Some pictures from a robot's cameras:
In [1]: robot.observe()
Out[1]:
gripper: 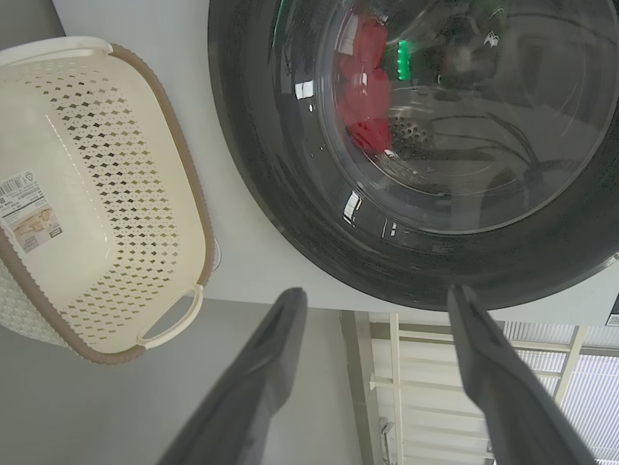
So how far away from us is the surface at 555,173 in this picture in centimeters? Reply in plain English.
The image puts the surface at 555,173 at a depth of 35.5 centimetres.
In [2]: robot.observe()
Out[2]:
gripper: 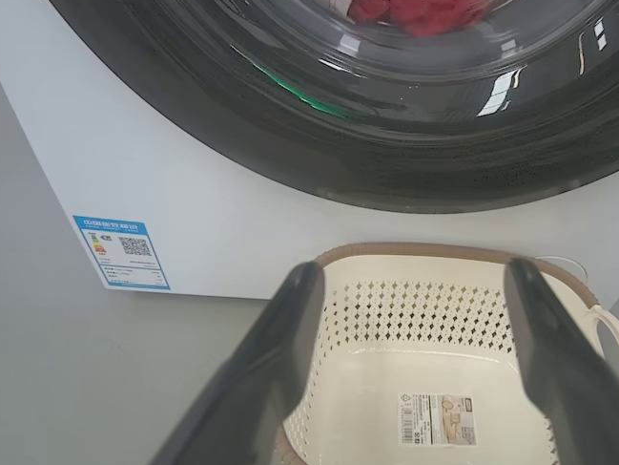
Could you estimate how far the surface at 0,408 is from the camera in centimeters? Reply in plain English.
The camera is separated from the surface at 0,408 by 53.2 centimetres.
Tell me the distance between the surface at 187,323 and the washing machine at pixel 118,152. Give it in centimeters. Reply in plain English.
distance from the surface at 187,323 to the washing machine at pixel 118,152 is roughly 23.0 centimetres
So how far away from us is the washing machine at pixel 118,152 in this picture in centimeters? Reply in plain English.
The distance between the lens and the washing machine at pixel 118,152 is 45.0 centimetres.
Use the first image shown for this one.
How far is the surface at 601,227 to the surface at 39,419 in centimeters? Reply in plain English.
In the real scene, the surface at 601,227 and the surface at 39,419 are separated by 69.0 centimetres, point to point.
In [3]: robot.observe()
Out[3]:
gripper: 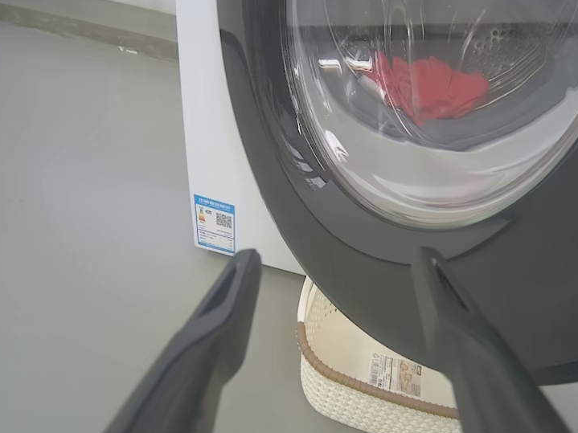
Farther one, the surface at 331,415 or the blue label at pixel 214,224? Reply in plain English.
Between the surface at 331,415 and the blue label at pixel 214,224, the more distant from the lens is the blue label at pixel 214,224.
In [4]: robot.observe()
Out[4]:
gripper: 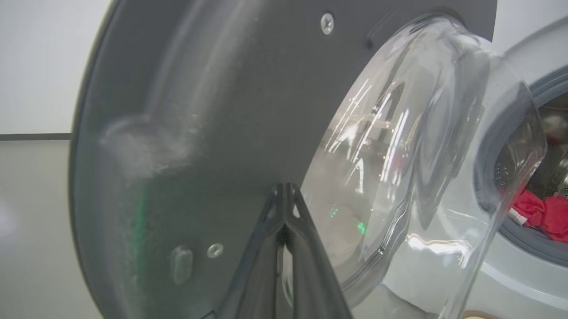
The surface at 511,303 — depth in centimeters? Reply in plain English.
The distance between the lens and the surface at 511,303 is 39.9 centimetres.
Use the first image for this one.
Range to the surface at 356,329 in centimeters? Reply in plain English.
Seen from the camera, the surface at 356,329 lies at a depth of 163.6 centimetres.
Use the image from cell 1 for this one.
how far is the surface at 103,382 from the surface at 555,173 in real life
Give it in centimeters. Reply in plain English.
The surface at 555,173 and the surface at 103,382 are 66.1 centimetres apart.
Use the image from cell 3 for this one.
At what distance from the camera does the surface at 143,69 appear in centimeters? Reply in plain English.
The surface at 143,69 has a depth from the camera of 136.3 centimetres.
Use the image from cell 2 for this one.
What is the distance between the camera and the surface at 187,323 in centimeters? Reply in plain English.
From where the picture was taken, the surface at 187,323 is about 59.1 centimetres away.
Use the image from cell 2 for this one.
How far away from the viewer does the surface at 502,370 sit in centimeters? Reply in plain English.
From where the picture was taken, the surface at 502,370 is about 51.3 centimetres away.
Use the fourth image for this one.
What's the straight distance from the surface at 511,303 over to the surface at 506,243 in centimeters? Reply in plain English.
The straight-line distance between the surface at 511,303 and the surface at 506,243 is 13.1 centimetres.
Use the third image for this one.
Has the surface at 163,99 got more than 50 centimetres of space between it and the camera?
Yes.
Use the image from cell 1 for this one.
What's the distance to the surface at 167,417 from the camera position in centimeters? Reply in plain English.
The image puts the surface at 167,417 at a depth of 68.3 centimetres.
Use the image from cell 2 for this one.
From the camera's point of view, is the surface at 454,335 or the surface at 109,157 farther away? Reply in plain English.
Comparing the surface at 109,157 with the surface at 454,335, the object at greater depth is the surface at 454,335.
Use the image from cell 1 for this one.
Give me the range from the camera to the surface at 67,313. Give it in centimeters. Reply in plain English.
The surface at 67,313 has a depth from the camera of 49.1 centimetres.
